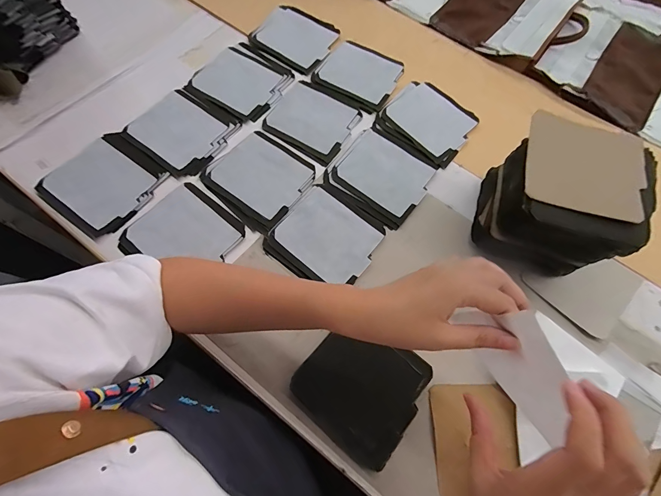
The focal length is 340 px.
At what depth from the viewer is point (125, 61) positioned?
591 millimetres

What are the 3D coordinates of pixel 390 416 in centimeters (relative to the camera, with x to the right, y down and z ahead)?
(6.7, 18.9, 37.9)

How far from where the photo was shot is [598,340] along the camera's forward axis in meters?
0.444

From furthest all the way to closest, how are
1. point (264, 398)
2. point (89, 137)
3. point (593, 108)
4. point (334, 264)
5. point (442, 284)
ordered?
1. point (593, 108)
2. point (89, 137)
3. point (334, 264)
4. point (264, 398)
5. point (442, 284)

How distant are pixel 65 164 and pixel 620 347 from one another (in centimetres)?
81.6

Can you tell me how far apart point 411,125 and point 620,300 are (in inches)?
15.58

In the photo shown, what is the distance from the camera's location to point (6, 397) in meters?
0.185

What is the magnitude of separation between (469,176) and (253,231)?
349mm

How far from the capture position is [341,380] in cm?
39.4

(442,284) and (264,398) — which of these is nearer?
(442,284)

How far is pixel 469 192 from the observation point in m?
0.528

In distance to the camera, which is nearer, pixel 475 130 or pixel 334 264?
pixel 334 264

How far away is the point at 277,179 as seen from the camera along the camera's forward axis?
1.709 ft

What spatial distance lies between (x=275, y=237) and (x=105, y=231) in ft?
0.767

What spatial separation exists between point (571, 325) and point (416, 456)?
10.57 inches

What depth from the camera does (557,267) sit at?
1.493 feet

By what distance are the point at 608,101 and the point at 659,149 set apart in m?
0.115

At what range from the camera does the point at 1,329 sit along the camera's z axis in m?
0.212

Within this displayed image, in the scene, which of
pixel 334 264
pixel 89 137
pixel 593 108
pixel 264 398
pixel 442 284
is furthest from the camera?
pixel 593 108

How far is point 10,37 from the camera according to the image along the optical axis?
0.541 m

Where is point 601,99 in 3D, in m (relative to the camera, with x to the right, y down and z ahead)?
(0.468, -0.256, 0.585)

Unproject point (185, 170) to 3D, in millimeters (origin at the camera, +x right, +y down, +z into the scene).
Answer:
(-222, -118, 517)

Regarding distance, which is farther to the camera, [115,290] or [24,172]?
[24,172]
